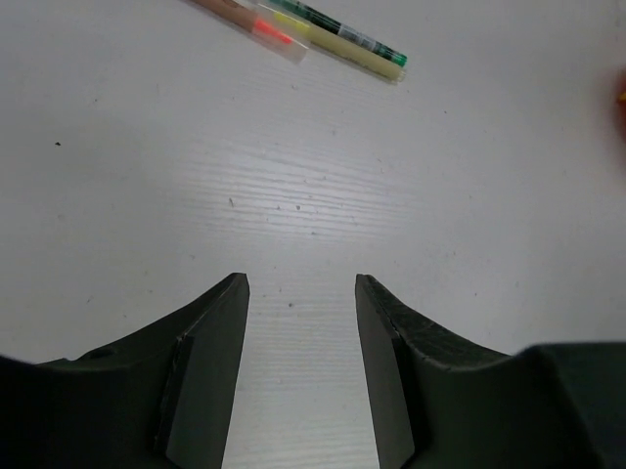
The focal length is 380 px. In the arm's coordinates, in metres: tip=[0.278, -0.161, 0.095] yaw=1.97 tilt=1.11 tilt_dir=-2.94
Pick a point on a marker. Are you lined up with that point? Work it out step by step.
Marker: pixel (340, 42)
Spot straight below the gripper: (250, 291)
Offset right in the picture ≈ 0.057 m
Offset up in the picture ≈ 0.177 m
Picture right, in the arm's axes = (cos(yaw), sin(yaw)) = (cos(1.97), sin(1.97)) = (-0.389, 0.921)
Picture up, in the arm's axes = (-sin(yaw), cos(yaw)) = (-0.921, -0.389)
Move = offset right * picture right + offset up * picture up = 0.057 * (-0.389, 0.921) + 0.177 * (-0.921, -0.389) = (-0.185, -0.016) m
New position = tip + move = (0.278, -0.161) + (-0.185, -0.016) = (0.093, -0.177) m
Length of the move = sqrt((-0.185)^2 + (-0.016)^2) = 0.186 m
Lined up (within 0.02 m)? 0.186 >= 0.02, so no
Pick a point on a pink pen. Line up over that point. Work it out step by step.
Pink pen: pixel (255, 21)
Spot straight below the gripper: (250, 291)
Offset right in the picture ≈ -0.004 m
Offset up in the picture ≈ 0.174 m
Picture right, in the arm's axes = (cos(yaw), sin(yaw)) = (cos(1.97), sin(1.97)) = (-0.389, 0.921)
Picture up, in the arm's axes = (-sin(yaw), cos(yaw)) = (-0.921, -0.389)
Move = offset right * picture right + offset up * picture up = -0.004 * (-0.389, 0.921) + 0.174 * (-0.921, -0.389) = (-0.159, -0.071) m
New position = tip + move = (0.278, -0.161) + (-0.159, -0.071) = (0.119, -0.232) m
Length of the move = sqrt((-0.159)^2 + (-0.071)^2) = 0.174 m
Lined up already (within 0.02 m)? 0.174 >= 0.02, so no
